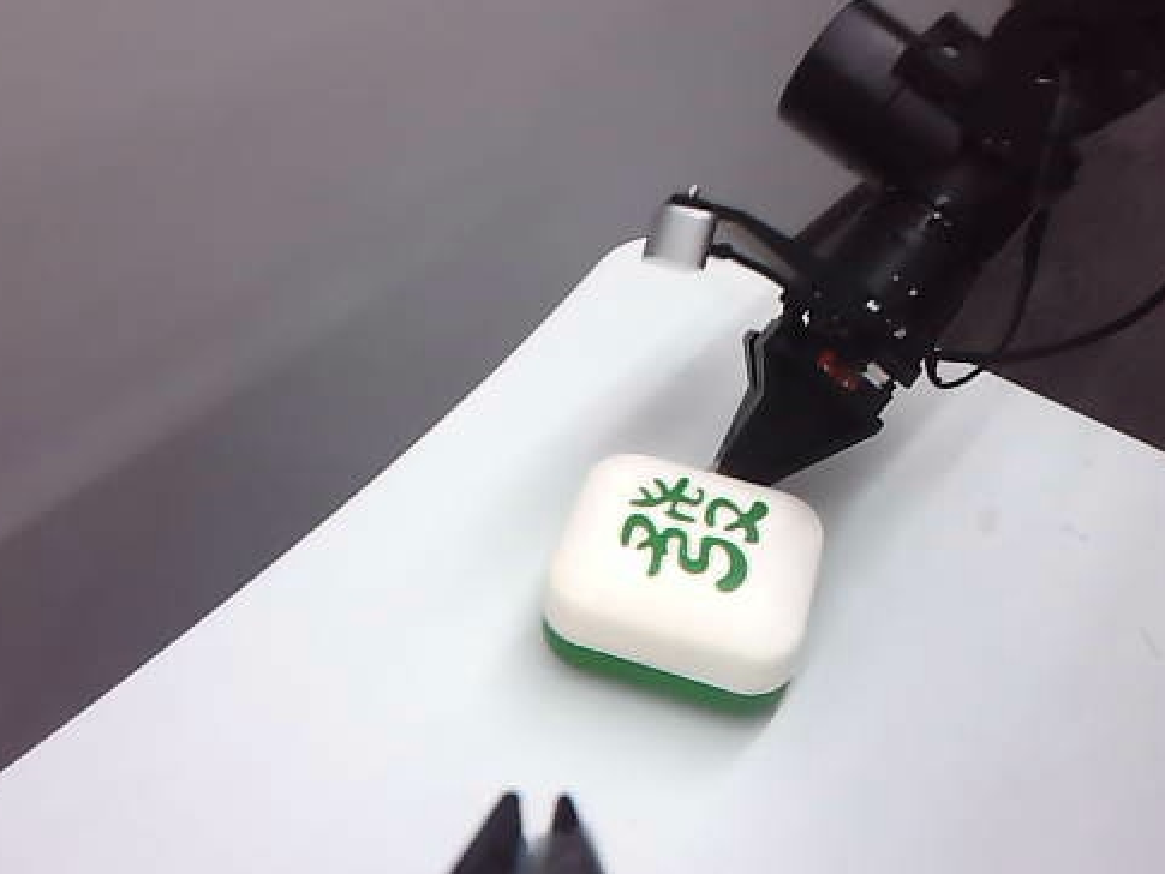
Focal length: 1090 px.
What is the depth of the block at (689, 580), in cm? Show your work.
Actual span ≈ 10.3 cm
Opposite edges: (559, 545), (807, 612)
Apparent span = √((807 - 559)² + (612 - 545)²) = 257 px
Depth = focal length × actual span / apparent span = 1090 × 10.3 / 257 = 43.7 cm
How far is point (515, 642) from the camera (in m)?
0.460
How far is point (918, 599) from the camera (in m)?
0.493
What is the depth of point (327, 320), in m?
0.967
